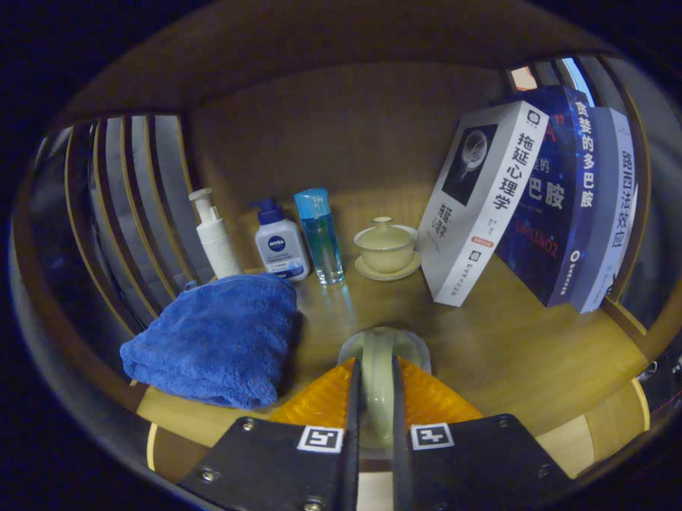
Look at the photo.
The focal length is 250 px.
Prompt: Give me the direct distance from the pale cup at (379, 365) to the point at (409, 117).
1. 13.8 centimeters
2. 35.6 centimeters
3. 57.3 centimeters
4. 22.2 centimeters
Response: 2. 35.6 centimeters

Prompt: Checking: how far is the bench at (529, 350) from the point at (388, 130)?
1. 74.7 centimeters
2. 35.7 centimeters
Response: 2. 35.7 centimeters

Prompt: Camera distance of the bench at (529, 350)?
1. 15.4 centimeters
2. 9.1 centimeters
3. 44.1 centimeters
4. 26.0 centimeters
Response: 1. 15.4 centimeters

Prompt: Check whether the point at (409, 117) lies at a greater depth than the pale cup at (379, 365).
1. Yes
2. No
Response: 1. Yes

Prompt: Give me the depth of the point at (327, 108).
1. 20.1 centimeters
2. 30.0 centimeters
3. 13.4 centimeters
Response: 2. 30.0 centimeters

